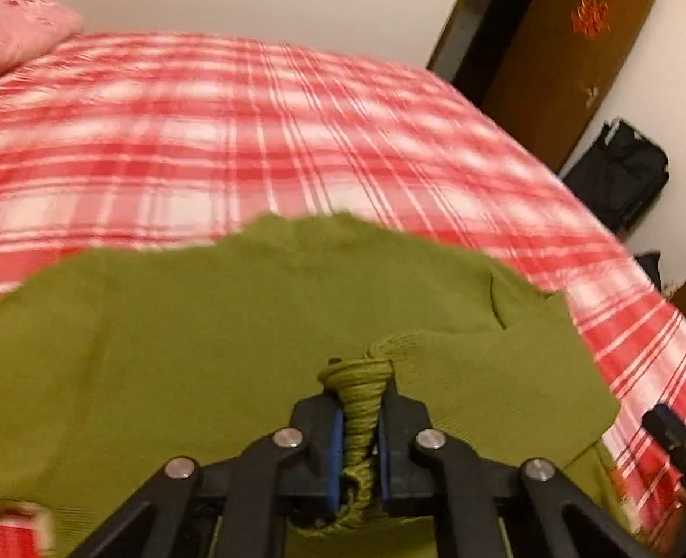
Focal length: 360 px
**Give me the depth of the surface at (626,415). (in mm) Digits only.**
268

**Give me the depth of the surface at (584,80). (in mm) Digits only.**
1678

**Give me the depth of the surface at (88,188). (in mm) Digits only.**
264

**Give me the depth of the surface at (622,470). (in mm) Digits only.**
214

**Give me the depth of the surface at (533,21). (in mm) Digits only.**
1898

